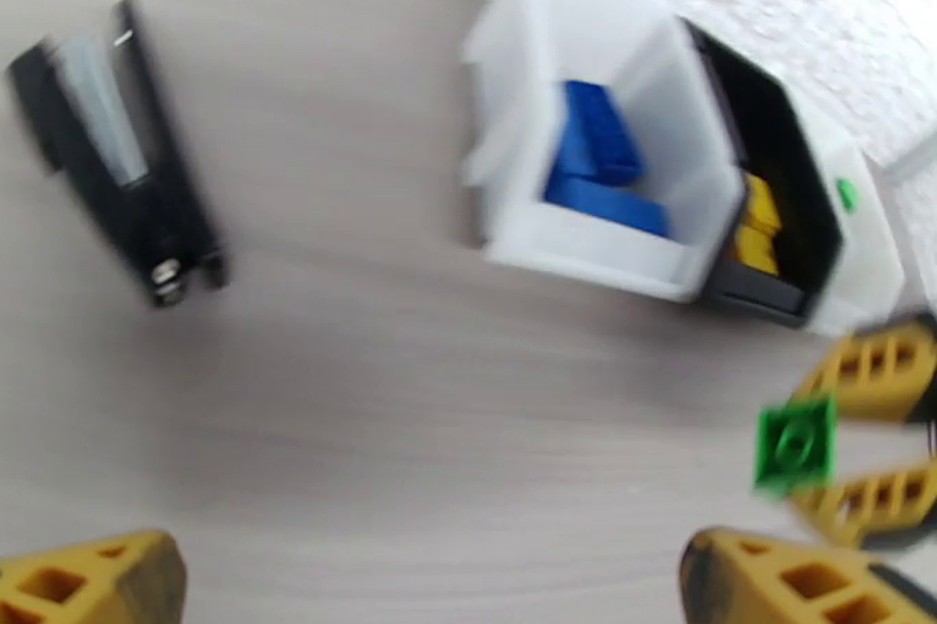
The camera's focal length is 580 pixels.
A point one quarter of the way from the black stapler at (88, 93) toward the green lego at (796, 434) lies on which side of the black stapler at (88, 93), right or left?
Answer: Right
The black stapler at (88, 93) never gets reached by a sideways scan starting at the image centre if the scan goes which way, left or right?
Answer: Right
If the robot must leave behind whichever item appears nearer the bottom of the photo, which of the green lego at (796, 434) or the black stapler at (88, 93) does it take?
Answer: The black stapler
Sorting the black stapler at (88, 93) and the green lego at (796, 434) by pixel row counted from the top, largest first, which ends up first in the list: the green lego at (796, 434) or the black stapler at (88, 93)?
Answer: The green lego
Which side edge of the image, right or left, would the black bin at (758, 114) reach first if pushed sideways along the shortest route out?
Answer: Right
